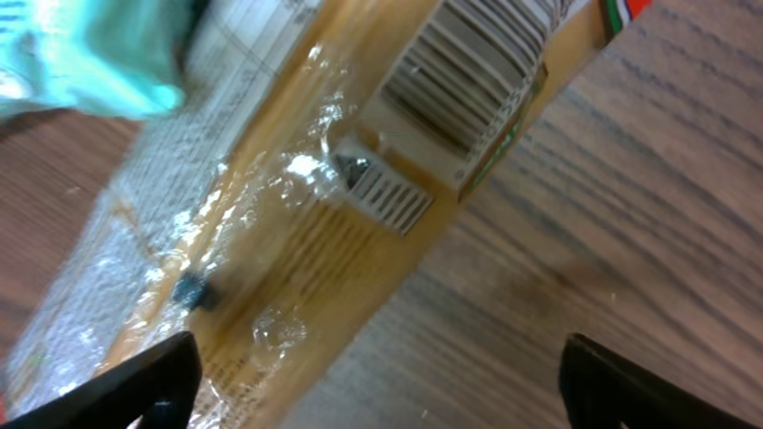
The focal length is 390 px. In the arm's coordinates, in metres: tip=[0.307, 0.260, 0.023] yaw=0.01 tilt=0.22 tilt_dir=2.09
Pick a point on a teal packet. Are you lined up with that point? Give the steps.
Teal packet: at (88, 49)
Going straight down, the gripper lands at: (387, 299)
Error right in the image ≈ -0.055 m
Error up in the image ≈ 0.070 m
Image right, in the arm's axes = (cos(yaw), sin(yaw)) = (cos(0.01), sin(0.01)) = (1.000, 0.010)
Image up, in the arm's axes = (-sin(yaw), cos(yaw)) = (-0.010, 1.000)
Move = error right * image right + error up * image up = -0.055 * (1.000, 0.010) + 0.070 * (-0.010, 1.000) = (-0.056, 0.069) m
Target = tip + move = (0.307, 0.260) + (-0.056, 0.069) = (0.251, 0.329) m
Length of the move = sqrt((-0.056)^2 + 0.069^2) = 0.089 m
Lined up (within 0.02 m)? 0.089 >= 0.02, so no
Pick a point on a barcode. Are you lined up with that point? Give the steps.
Barcode: at (461, 76)
Going straight down, the gripper lands at: (387, 299)
Error right in the image ≈ 0.017 m
Error up in the image ≈ 0.064 m
Image right, in the arm's axes = (cos(yaw), sin(yaw)) = (cos(0.01), sin(0.01)) = (1.000, 0.010)
Image up, in the arm's axes = (-sin(yaw), cos(yaw)) = (-0.010, 1.000)
Move = error right * image right + error up * image up = 0.017 * (1.000, 0.010) + 0.064 * (-0.010, 1.000) = (0.016, 0.064) m
Target = tip + move = (0.307, 0.260) + (0.016, 0.064) = (0.323, 0.324) m
Length of the move = sqrt(0.016^2 + 0.064^2) = 0.066 m
Lined up (within 0.02 m)? 0.066 >= 0.02, so no
